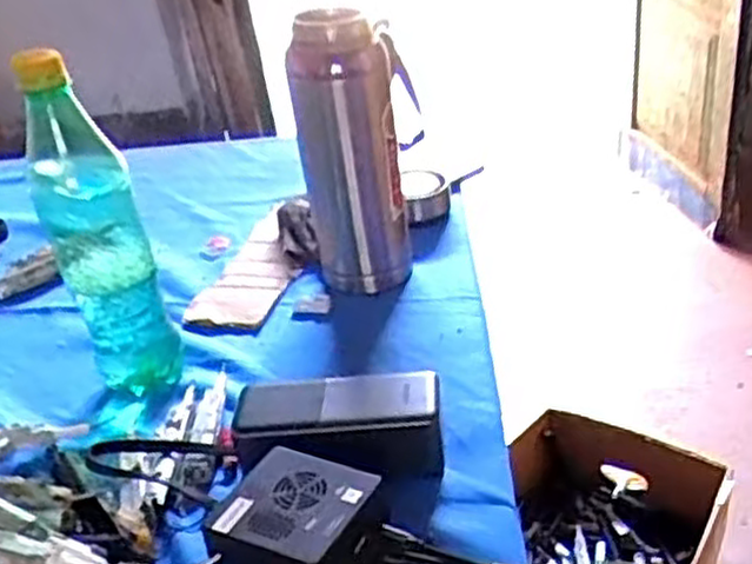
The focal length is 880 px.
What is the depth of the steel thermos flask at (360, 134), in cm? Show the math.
Edge pixels: (337, 8), (382, 292)
Actual span ≈ 24.0 cm
Apparent span = √((382 - 337)² + (292 - 8)²) = 288 px
Distance = focal length × actual span / apparent span = 880 × 24.0 / 288 = 73.3 cm
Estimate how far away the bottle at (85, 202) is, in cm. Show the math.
Edge pixels: (37, 48), (144, 394)
Actual span ≈ 25.0 cm
Apparent span = √((144 - 37)² + (394 - 48)²) = 362 px
Distance = focal length × actual span / apparent span = 880 × 25.0 / 362 = 60.8 cm
